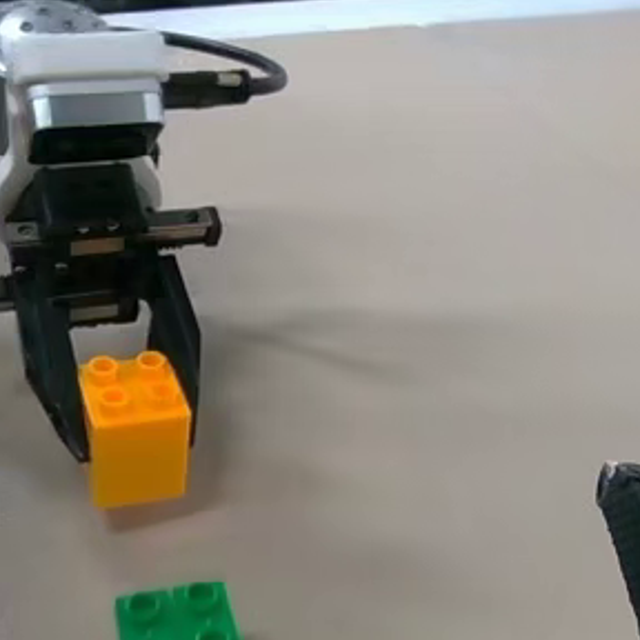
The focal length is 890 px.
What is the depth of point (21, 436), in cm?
34.1
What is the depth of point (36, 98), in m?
0.267
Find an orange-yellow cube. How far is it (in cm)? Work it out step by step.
Pixel: (134, 405)
Edge pixels: (131, 360), (145, 501)
Span in the image = √((145 − 131)² + (501 − 360)²) = 142 px
Real span ≈ 4.6 cm
Distance = focal length × real span ÷ span in the image = 890 × 4.6 ÷ 142 = 28.8 cm
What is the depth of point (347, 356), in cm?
37.3
